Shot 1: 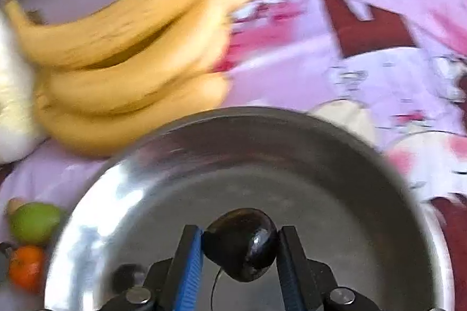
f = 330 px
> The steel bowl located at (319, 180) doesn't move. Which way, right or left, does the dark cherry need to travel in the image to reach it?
Right
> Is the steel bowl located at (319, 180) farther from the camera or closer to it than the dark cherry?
Farther
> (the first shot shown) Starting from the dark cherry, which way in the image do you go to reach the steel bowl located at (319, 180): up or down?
Up
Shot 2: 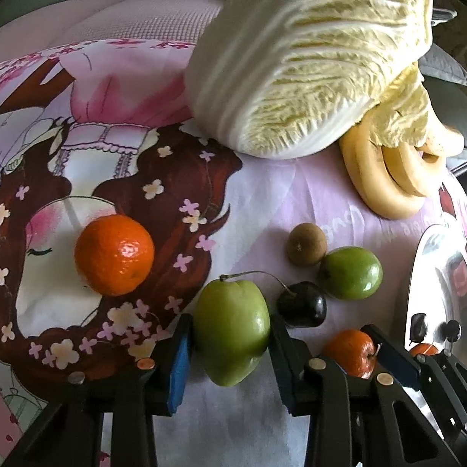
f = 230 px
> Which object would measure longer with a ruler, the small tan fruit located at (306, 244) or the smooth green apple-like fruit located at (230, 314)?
The smooth green apple-like fruit
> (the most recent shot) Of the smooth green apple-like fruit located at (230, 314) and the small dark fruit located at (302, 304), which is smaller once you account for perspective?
The small dark fruit
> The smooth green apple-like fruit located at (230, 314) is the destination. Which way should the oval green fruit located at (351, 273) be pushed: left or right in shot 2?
Left
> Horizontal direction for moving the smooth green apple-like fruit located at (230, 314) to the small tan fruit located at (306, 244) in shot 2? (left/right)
Right
